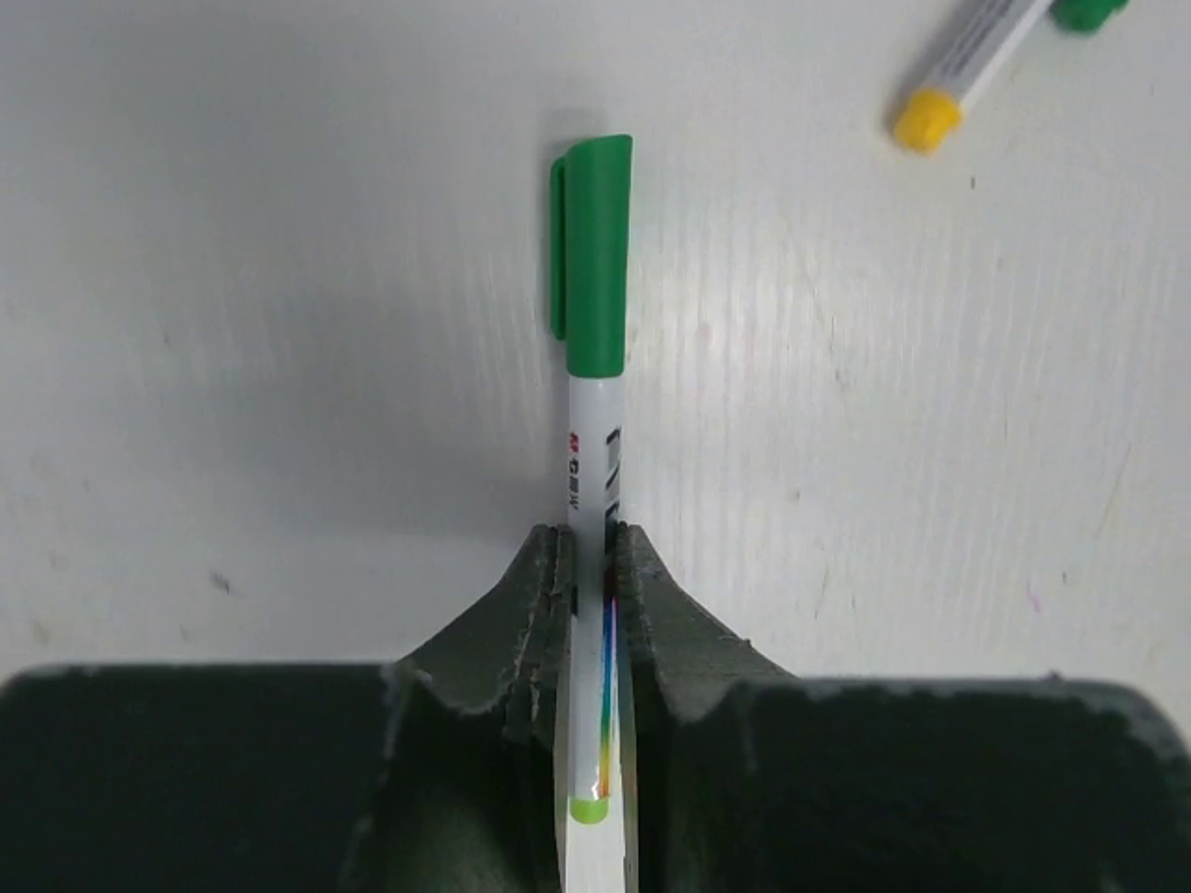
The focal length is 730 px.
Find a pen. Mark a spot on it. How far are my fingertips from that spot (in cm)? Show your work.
Where the fingertips would meet: pixel (596, 542), depth ≈ 14.9 cm
Pen: pixel (588, 177), depth ≈ 12.4 cm
Forward = object depth − fingertip depth = 12.4 − 14.9 = -2.5 cm
Right of the fingertips ≈ -0.1 cm
Down from the fingertips ≈ -6.5 cm
Total distance = √(forward² + right² + down²) = √((-2.5)² + (-0.1)² + (-6.5)²) = 7.0 cm
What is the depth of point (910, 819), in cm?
3.0
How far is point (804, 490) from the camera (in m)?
0.160
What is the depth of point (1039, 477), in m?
0.170
